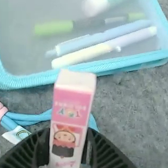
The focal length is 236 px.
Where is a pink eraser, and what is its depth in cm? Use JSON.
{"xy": [72, 101], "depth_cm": 10.4}
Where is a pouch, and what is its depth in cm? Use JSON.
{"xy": [66, 0], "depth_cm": 27.6}
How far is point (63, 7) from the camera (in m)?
0.270
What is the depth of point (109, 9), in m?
0.288
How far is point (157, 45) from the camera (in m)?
0.284
